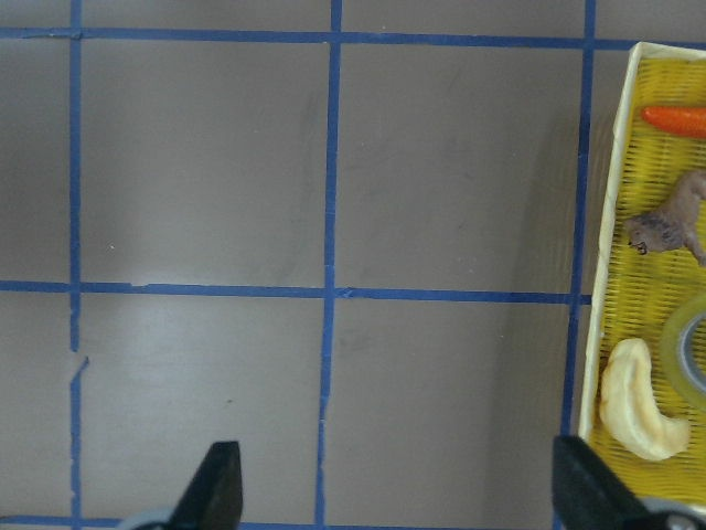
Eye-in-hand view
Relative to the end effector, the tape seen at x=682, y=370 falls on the right.
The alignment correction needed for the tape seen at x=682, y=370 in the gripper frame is 282mm right and 67mm down.
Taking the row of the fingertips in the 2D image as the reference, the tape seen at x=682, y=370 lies above it.
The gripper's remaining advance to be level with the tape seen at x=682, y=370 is 300mm.
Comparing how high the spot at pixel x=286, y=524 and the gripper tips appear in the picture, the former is lower.
